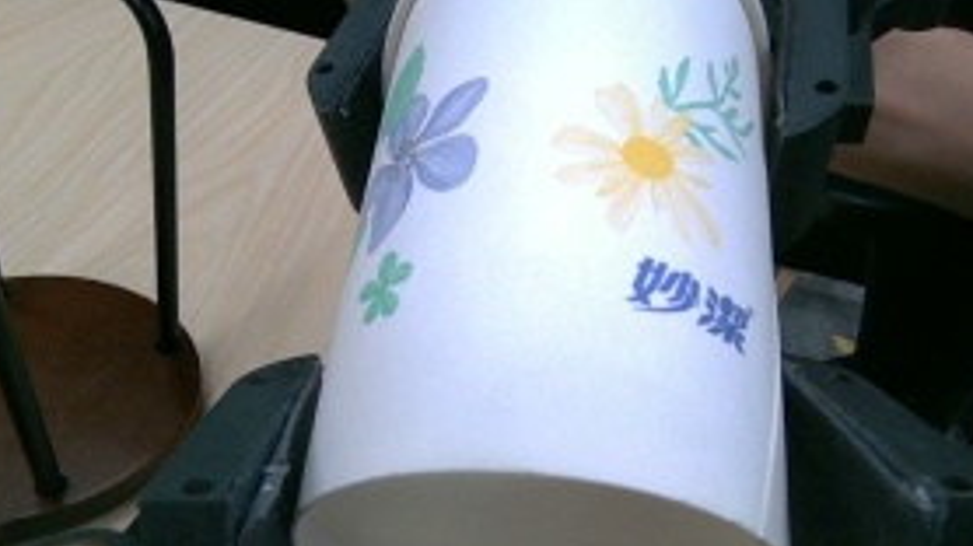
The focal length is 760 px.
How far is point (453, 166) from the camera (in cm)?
8.1
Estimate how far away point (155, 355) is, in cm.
25.5
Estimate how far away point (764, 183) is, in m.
0.10
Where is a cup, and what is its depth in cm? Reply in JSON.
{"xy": [544, 512], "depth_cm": 6.9}
